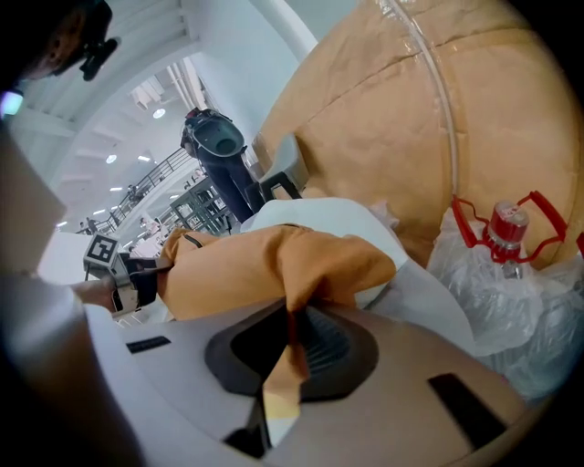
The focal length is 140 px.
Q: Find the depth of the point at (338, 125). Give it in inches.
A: 17.5 in
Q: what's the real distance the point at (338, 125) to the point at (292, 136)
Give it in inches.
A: 10.0 in
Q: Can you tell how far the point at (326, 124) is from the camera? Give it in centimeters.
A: 48.5 cm
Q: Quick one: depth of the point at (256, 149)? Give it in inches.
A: 52.0 in
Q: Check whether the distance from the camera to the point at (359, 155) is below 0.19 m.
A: No
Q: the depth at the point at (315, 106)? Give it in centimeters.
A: 45.8 cm
